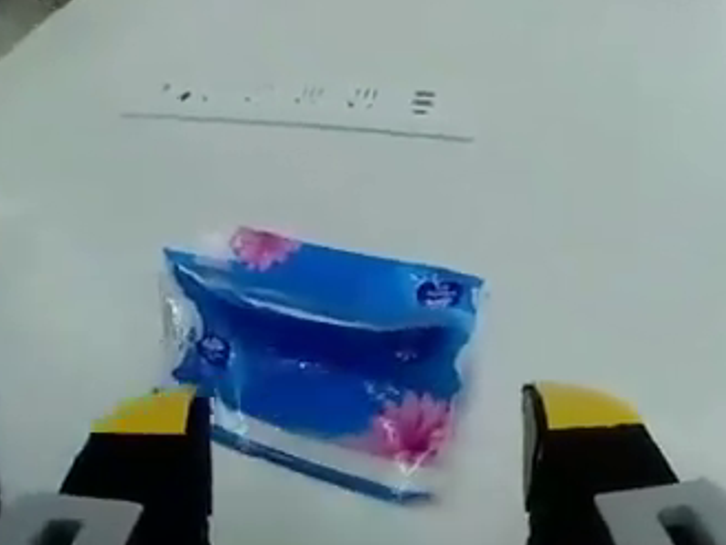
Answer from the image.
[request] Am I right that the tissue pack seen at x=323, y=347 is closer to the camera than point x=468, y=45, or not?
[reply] yes
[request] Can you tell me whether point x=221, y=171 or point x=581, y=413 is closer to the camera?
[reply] point x=581, y=413
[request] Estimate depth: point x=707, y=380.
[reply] 16.8 cm
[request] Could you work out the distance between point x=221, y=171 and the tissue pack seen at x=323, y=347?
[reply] 16.0 cm
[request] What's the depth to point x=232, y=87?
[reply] 34.8 cm
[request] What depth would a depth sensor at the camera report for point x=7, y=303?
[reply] 25.1 cm
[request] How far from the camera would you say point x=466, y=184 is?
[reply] 25.5 cm
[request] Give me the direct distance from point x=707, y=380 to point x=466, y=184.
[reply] 16.7 cm
